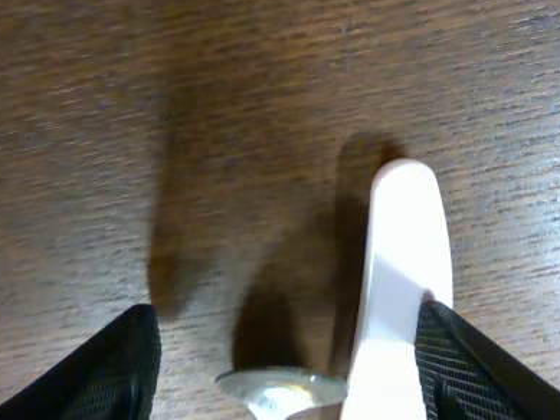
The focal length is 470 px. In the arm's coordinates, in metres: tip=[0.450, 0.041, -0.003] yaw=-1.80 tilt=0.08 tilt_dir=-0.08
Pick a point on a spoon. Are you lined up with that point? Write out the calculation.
Spoon: at (281, 391)
Where the gripper would land: (285, 306)
Error right in the image ≈ -0.001 m
Error up in the image ≈ -0.020 m
Image right, in the arm's axes = (cos(yaw), sin(yaw)) = (cos(-1.80), sin(-1.80)) = (-0.227, -0.974)
Image up, in the arm's axes = (-sin(yaw), cos(yaw)) = (0.974, -0.227)
Move = error right * image right + error up * image up = -0.001 * (-0.227, -0.974) + (-0.020) * (0.974, -0.227) = (-0.019, 0.006) m
New position = tip + move = (0.450, 0.041) + (-0.019, 0.006) = (0.431, 0.047) m
Length of the move = sqrt((-0.019)^2 + 0.006^2) = 0.01992 m
Lined up (within 0.02 m)? 0.01992 < 0.02, so yes
